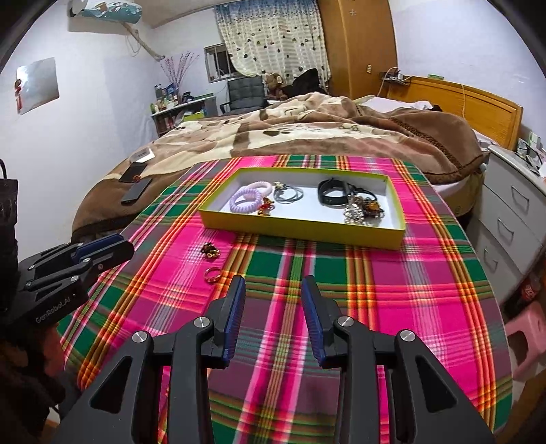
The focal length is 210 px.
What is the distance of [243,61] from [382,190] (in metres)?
2.628

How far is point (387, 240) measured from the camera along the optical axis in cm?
22.4

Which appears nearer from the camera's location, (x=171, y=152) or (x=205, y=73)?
(x=171, y=152)

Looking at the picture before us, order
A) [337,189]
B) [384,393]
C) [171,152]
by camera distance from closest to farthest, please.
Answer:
[384,393]
[337,189]
[171,152]

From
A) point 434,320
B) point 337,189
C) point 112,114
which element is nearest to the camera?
point 434,320

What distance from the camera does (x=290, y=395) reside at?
0.416 ft

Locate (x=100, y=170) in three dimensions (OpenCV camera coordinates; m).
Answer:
(-1.464, -0.499, 1.304)

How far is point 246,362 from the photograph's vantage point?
154 millimetres

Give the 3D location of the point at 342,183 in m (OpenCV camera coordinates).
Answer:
(0.119, -0.076, 0.333)

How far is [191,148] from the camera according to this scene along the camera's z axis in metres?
0.878

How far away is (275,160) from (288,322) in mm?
405

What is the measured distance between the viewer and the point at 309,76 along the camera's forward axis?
2.055 m

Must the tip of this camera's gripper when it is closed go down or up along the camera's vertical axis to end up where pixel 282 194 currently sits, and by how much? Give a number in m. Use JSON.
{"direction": "up", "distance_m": 0.096}

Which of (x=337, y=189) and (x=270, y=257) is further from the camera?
(x=337, y=189)

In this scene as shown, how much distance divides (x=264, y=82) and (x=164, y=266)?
260.1cm

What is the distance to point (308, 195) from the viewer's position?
0.344 meters

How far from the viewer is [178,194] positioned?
1.363 ft

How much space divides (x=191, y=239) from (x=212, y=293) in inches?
4.18

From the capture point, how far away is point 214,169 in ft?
1.648

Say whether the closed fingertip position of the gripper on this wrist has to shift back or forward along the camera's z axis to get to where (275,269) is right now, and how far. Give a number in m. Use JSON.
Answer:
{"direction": "forward", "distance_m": 0.106}

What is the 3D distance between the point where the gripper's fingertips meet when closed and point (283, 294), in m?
0.085

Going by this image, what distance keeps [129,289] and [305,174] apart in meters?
0.337

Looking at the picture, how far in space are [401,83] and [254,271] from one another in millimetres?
2031

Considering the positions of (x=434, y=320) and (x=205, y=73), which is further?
(x=205, y=73)

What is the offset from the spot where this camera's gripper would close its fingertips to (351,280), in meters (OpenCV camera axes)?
(0.084, 0.018, 0.080)

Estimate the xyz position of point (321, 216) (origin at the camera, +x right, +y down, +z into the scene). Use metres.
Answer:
(0.072, -0.018, 0.297)

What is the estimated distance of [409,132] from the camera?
2.457ft
